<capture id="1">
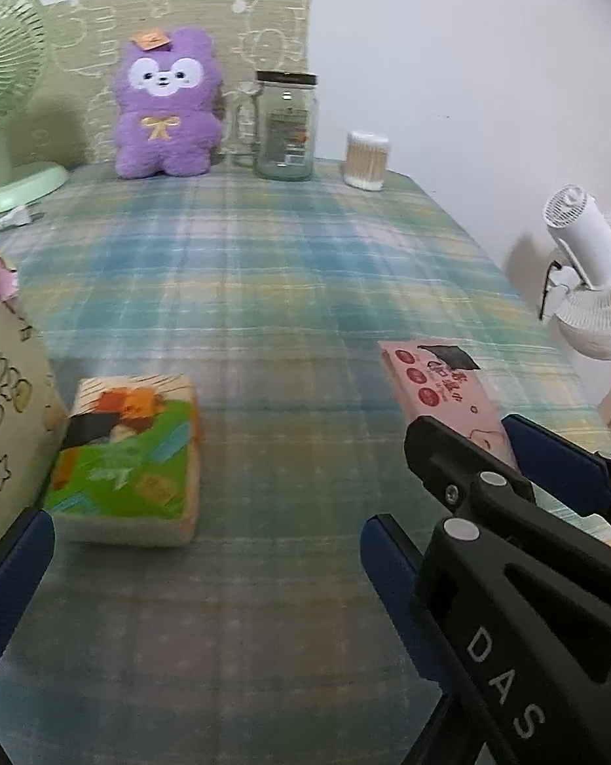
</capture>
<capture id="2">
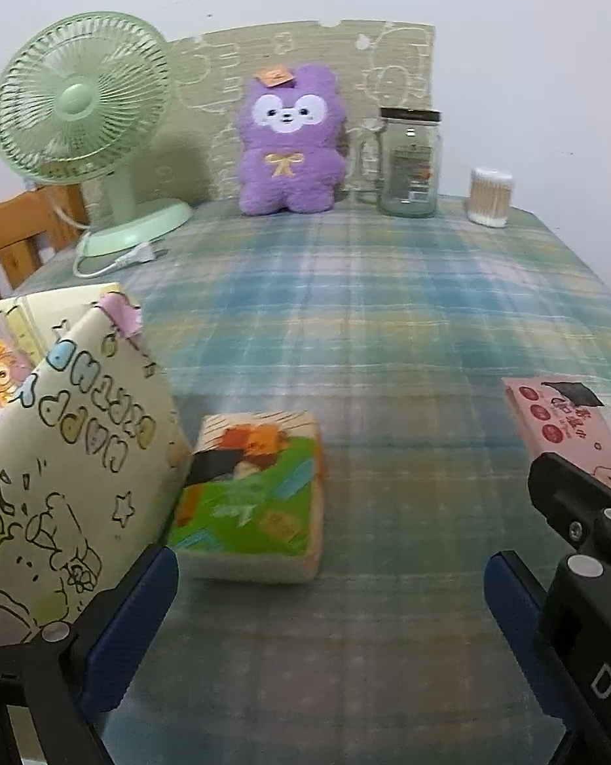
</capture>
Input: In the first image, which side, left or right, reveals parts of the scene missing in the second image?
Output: right
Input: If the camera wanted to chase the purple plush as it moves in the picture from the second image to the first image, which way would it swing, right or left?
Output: left
